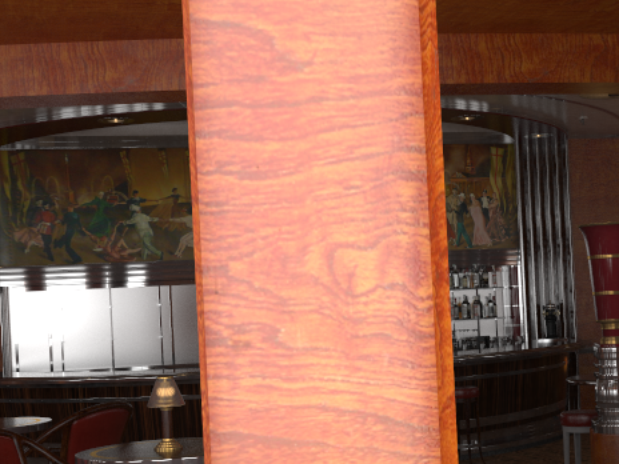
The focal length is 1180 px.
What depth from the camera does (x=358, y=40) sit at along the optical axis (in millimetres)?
2187

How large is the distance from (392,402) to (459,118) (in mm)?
10709

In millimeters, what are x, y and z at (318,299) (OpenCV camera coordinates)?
(16, 123, 2152)

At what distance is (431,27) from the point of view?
6.82ft

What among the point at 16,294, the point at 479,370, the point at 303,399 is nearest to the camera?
the point at 303,399

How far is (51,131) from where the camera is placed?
12501mm

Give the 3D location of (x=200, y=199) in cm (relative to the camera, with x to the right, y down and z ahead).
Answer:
(-19, -6, 215)

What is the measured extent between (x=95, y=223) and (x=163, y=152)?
1142 millimetres

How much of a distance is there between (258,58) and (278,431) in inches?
26.7

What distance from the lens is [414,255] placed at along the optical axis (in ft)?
7.11

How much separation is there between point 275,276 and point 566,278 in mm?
12898

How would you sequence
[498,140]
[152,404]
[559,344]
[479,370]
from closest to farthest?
[152,404] < [479,370] < [559,344] < [498,140]

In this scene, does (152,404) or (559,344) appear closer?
(152,404)

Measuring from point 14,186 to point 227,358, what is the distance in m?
12.0

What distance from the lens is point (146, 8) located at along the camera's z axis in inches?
165

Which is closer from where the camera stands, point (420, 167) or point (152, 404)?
point (420, 167)

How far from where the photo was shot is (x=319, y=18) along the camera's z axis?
2.19 metres

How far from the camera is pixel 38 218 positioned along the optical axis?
13.8 metres

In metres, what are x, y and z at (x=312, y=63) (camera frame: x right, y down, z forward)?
(0.01, -0.31, 2.18)

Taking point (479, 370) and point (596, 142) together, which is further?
point (596, 142)

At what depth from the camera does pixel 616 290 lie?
721 centimetres

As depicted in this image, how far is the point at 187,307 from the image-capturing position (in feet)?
46.6

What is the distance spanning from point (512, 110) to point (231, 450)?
10.9 m
